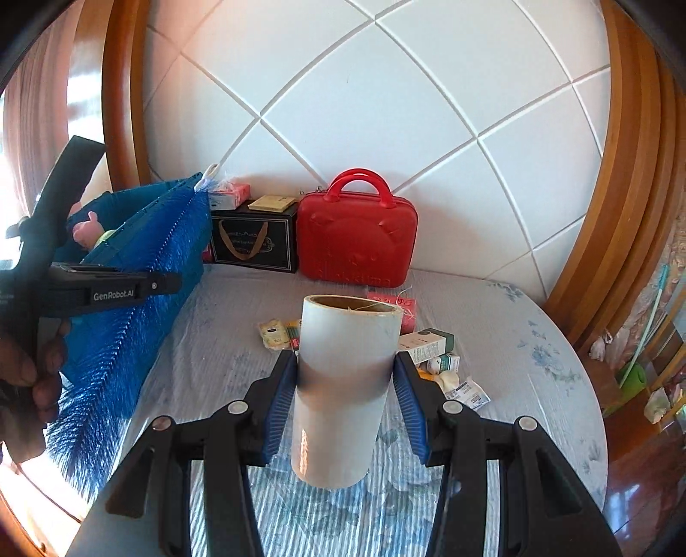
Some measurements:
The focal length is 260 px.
Euclidean distance the red case at pixel column 358, row 238 to the blue brush at pixel column 132, row 345 - 53 cm
the red case real width - 29 cm
measured depth of the white tube - 10 cm
